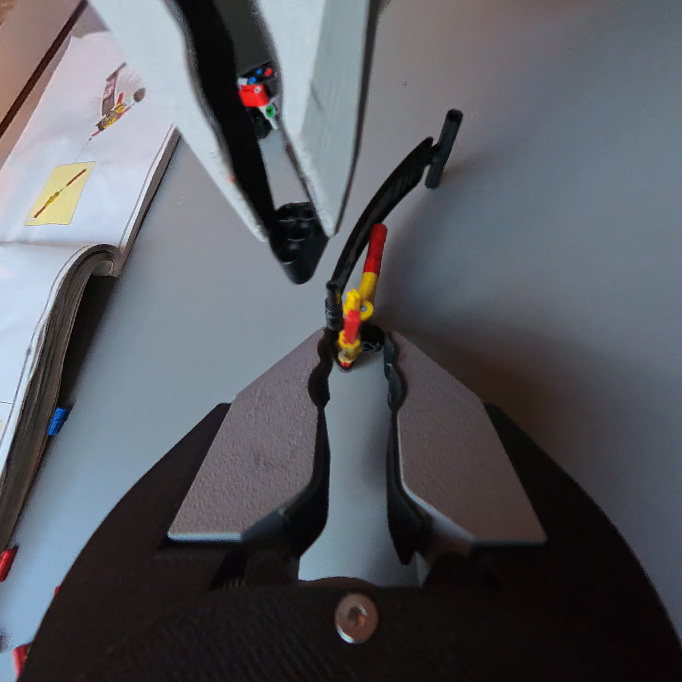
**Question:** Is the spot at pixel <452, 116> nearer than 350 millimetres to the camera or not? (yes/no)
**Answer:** Yes

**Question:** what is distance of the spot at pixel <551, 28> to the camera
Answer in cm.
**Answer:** Roughly 21.2 centimetres

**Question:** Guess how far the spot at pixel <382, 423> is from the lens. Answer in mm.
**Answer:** Roughly 154 millimetres

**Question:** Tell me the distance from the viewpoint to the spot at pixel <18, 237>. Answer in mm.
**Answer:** Roughly 302 millimetres

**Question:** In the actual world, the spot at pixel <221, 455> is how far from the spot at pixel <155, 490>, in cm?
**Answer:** Roughly 1.4 centimetres

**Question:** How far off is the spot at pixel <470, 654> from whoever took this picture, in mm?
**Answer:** Roughly 42 millimetres

